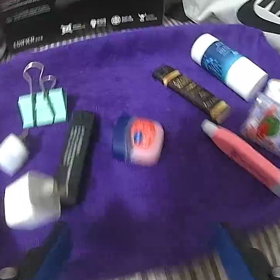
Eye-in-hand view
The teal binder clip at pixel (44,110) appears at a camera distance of 18.8 centimeters.
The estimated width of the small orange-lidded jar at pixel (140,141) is 3.6 centimeters.
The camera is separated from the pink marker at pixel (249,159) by 16.9 centimeters.
